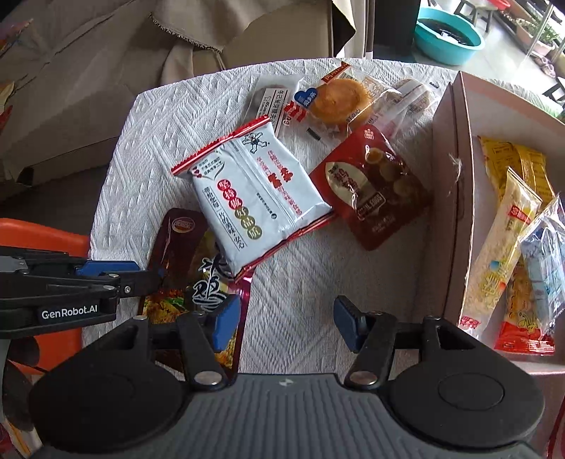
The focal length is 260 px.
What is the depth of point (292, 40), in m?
0.404
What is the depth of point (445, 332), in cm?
7.4
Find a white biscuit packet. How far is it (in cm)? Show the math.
Location: (254, 191)
Edge pixels: (207, 221), (299, 161)
Size in the image = sqrt((299 - 207)^2 + (221 - 161)^2) = 110 px
Physical size ≈ 7.4 cm
Depth = focal length * physical size / size in the image = 260 * 7.4 / 110 = 17.5 cm
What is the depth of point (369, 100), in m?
0.186
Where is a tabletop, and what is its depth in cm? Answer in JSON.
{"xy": [148, 148], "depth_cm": 23.7}
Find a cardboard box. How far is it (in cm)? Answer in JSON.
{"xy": [450, 184], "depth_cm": 14.2}
